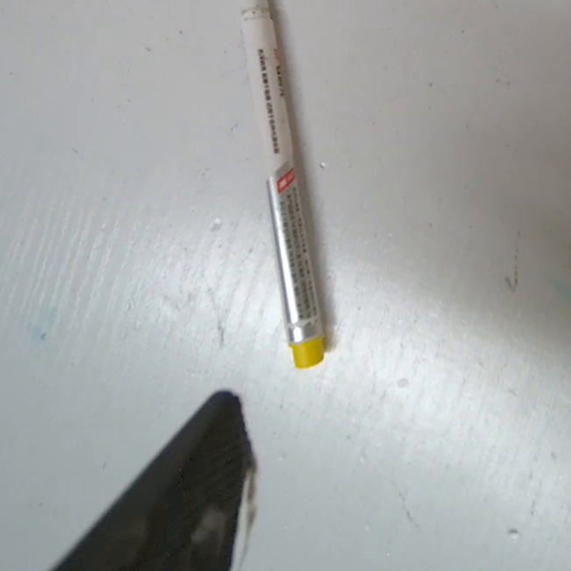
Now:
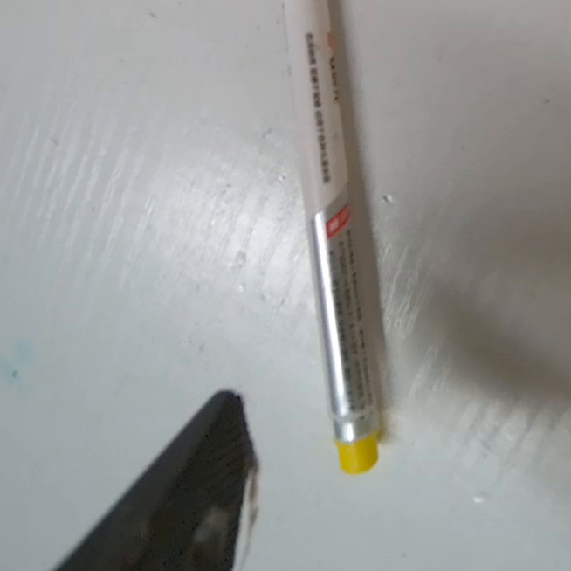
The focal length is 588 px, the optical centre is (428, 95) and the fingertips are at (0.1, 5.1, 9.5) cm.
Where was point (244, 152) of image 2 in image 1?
[217, 144]
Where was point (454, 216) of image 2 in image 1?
[372, 170]
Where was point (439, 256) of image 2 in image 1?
[361, 200]
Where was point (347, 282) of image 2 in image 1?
[294, 224]
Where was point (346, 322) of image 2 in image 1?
[294, 253]
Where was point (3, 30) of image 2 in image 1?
[33, 70]
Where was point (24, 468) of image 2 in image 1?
[51, 411]
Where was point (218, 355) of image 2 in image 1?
[203, 299]
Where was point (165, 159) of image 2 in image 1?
[158, 155]
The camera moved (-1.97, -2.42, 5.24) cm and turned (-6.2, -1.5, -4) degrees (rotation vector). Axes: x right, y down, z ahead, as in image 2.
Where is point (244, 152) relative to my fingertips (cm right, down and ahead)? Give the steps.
In image 1: (217, 144)
Lens distortion: small
Without the rotation = (217, 144) rotated by (6.2, 1.5, 4) degrees = (234, 66)
Disparity in y = 66 - 152 = -86 px
Pixels from centre = 66 - 95 = -29 px
Depth = (focal length * move down - pixels from centre * move ahead) / disparity = (588 * (-2.42) - (-29) * 5.24) / (-86) = (-1422.96 - (-151.96)) / (-86) = -1271 / (-86) = 14.8 cm
Right of the camera = (x - centre x) * depth / focal length = (244 - 428) * 14.8 / 588 = -4.6 cm
Down from the camera = (y - centre y) * depth / focal length = (152 - 95) * 14.8 / 588 = 1.4 cm
Offset = (right, down, depth) - fingertips = (-4.6, 1.4, 14.8) - (0.1, 5.1, 9.5) = (-4.7, -3.7, 5.3) cm
Would the fingertips close on that exact spot? no
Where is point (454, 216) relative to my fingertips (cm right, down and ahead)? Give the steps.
In image 1: (372, 170)
Lens distortion: small
Without the rotation = (372, 170) rotated by (6.2, 1.5, 4) degrees = (385, 102)
Disparity in y = 102 - 216 = -114 px
Pixels from centre = 102 - 95 = 7 px
Depth = (focal length * move down - pixels from centre * move ahead) / disparity = (588 * (-2.42) - 7 * 5.24) / (-114) = (-1422.96 - 36.68) / (-114) = -1459.64 / (-114) = 12.8 cm
Right of the camera ~ 0.6 cm
Down from the camera ~ 2.4 cm
Offset = (right, down, depth) - fingertips = (0.6, 2.4, 12.8) - (0.1, 5.1, 9.5) = (0.5, -2.7, 3.3) cm
Would the fingertips close on that exact spot? no
